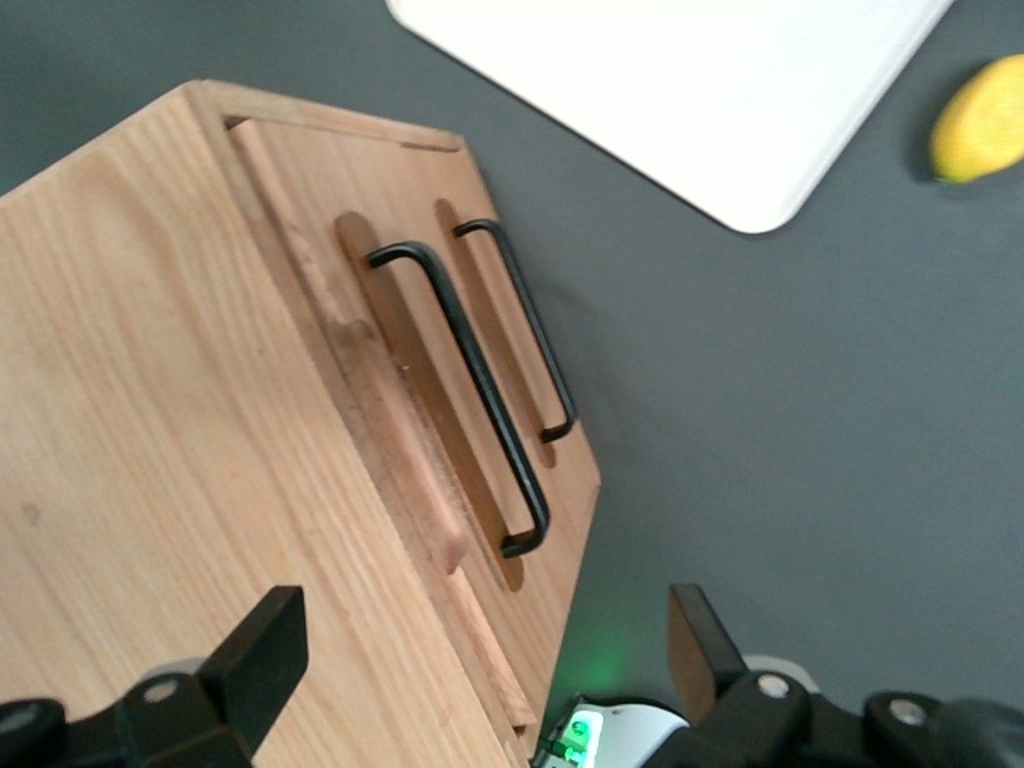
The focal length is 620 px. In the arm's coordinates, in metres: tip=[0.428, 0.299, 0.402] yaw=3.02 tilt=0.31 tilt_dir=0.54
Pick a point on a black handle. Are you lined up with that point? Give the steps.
Black handle: at (524, 543)
Where the gripper would land: (627, 298)
Gap right in the picture ≈ -0.027 m
Gap up in the picture ≈ -0.082 m
Picture right, in the arm's axes = (cos(yaw), sin(yaw)) = (cos(3.02), sin(3.02)) = (-0.993, 0.121)
Picture up, in the arm's axes = (-sin(yaw), cos(yaw)) = (-0.121, -0.993)
Move = gap right × picture right + gap up × picture up = -0.027 × (-0.993, 0.121) + (-0.082) × (-0.121, -0.993) = (0.037, 0.078) m
Goal = tip + move = (0.428, 0.299) + (0.037, 0.078) = (0.465, 0.377) m
Distance to move = √(0.037² + 0.078²) = 0.086 m
Lined up (within 0.02 m)? 0.086 ≥ 0.02, so no
